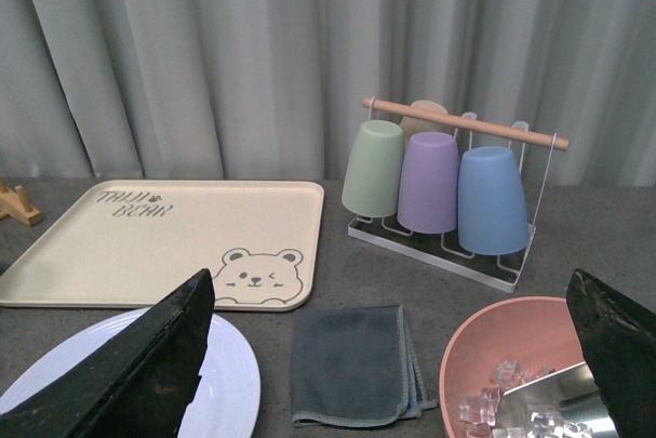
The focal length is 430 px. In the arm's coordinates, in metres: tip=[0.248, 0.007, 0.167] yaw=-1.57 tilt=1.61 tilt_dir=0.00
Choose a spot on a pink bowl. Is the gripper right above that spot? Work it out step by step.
Pink bowl: pixel (508, 352)
Going straight down, the gripper lands: below the image
Offset right in the image: about 0.128 m
Offset up in the image: about 0.190 m
Image right, in the arm's axes = (cos(yaw), sin(yaw)) = (cos(-1.57), sin(-1.57)) = (0.001, -1.000)
Image up, in the arm's axes = (-sin(yaw), cos(yaw)) = (1.000, 0.001)
Move = offset right * image right + offset up * image up = 0.128 * (0.001, -1.000) + 0.190 * (1.000, 0.001) = (0.190, -0.128) m
New position = tip + move = (0.248, 0.007) + (0.190, -0.128) = (0.438, -0.121) m
Distance to move = sqrt(0.190^2 + (-0.128)^2) = 0.229 m
Lined up (within 0.02 m)? 0.229 >= 0.02, so no
